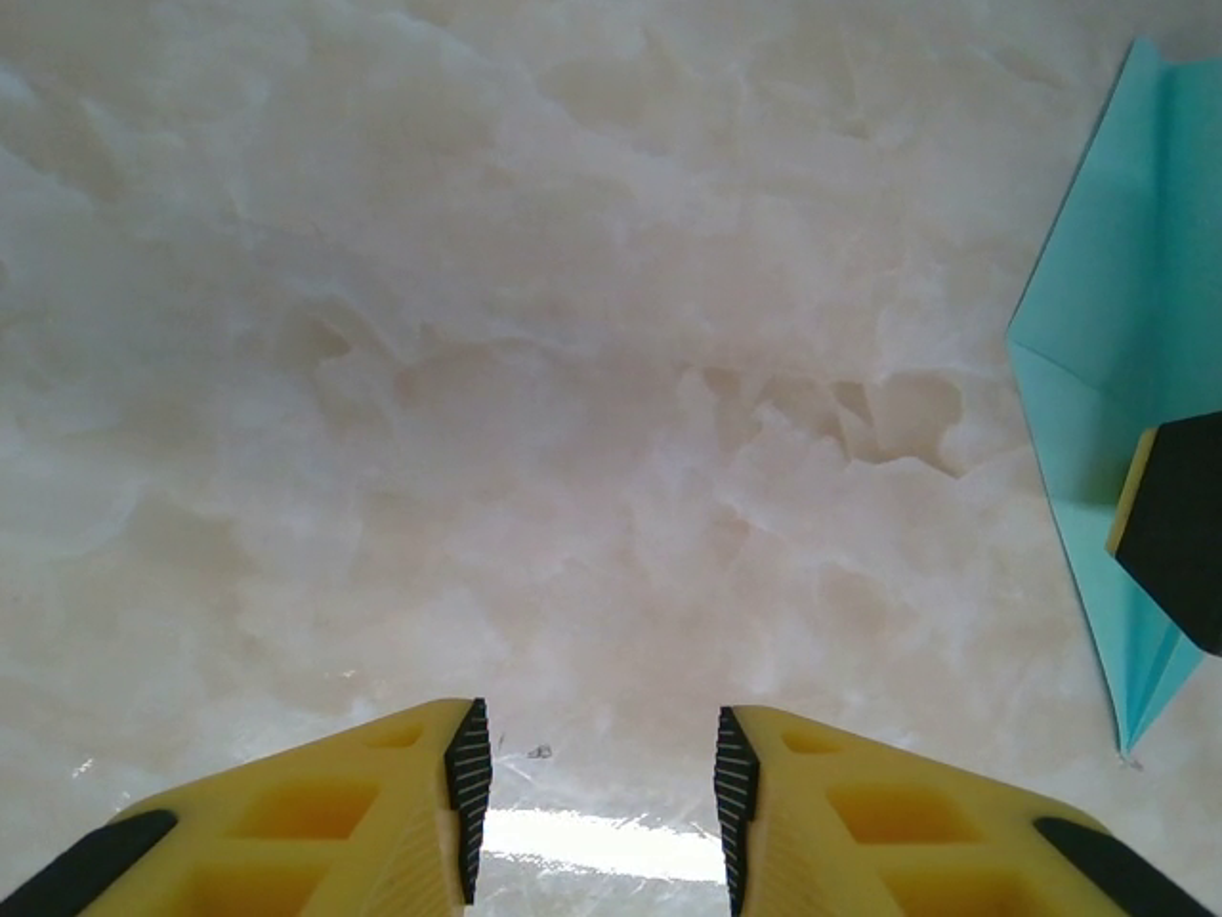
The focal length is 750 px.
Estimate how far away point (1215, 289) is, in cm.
21.0
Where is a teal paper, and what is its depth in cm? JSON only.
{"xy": [1117, 319], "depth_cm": 21.8}
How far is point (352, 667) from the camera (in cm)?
17.2
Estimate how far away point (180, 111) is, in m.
0.160
